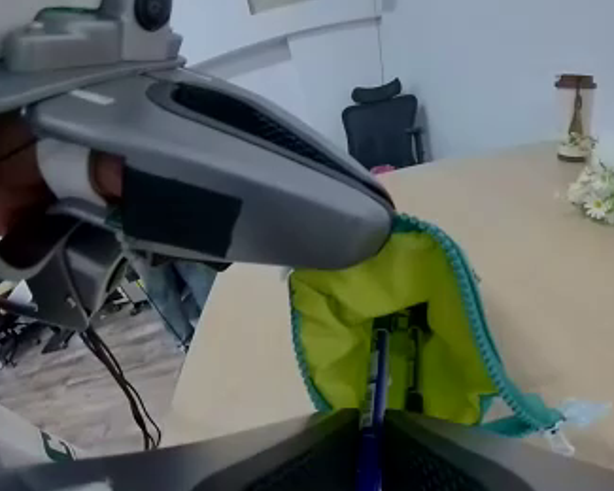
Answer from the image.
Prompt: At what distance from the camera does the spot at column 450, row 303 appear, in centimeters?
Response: Around 9.5 centimeters

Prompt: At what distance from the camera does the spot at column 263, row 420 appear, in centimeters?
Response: Around 20.5 centimeters

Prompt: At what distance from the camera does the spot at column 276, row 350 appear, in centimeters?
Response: Around 27.0 centimeters

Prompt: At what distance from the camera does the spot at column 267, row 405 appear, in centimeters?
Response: Around 21.7 centimeters

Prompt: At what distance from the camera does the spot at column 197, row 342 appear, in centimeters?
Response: Around 32.3 centimeters

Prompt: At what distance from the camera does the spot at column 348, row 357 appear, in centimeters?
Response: Around 11.8 centimeters

